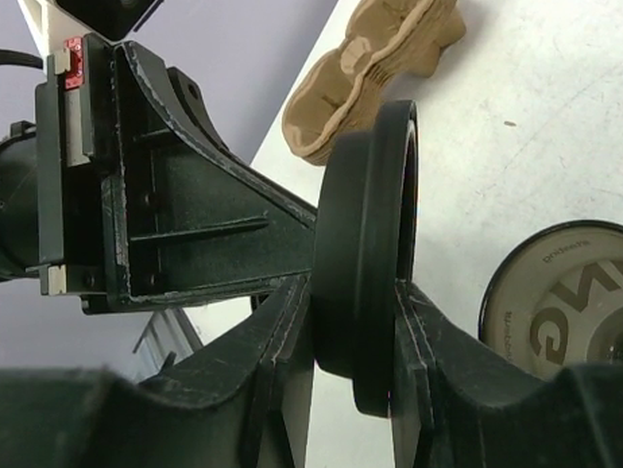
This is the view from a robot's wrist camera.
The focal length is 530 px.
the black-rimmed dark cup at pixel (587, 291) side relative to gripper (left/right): right
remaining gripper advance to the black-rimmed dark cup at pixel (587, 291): 0.06 m
